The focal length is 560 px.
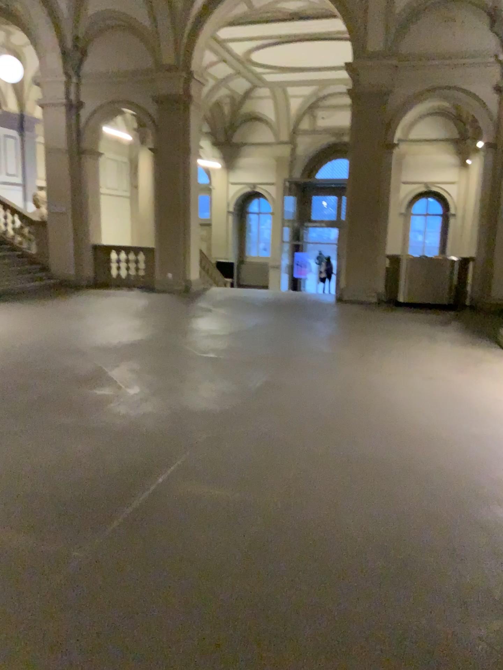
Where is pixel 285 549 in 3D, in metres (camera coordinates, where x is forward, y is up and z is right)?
(2.71, -1.08, 0.17)

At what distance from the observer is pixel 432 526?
2.96 meters

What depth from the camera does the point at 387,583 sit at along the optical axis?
8.12 ft

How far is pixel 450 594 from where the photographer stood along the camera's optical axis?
2.41m

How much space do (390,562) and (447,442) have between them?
1.73 meters

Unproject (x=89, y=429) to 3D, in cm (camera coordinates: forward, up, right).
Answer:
(419, -76, -121)

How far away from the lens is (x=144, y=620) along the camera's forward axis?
7.23 feet

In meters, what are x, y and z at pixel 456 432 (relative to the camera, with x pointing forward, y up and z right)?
(4.34, -0.81, 1.59)

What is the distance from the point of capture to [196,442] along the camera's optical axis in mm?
4016

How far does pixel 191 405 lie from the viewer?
478cm

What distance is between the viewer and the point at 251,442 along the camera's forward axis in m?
4.05

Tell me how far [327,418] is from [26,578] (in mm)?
2678

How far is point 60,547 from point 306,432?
82.5 inches

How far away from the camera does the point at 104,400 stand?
15.9 feet

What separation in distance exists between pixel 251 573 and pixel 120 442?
5.70ft

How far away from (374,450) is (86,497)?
1.98 metres

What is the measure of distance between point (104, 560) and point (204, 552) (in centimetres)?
46

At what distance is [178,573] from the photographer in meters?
2.51
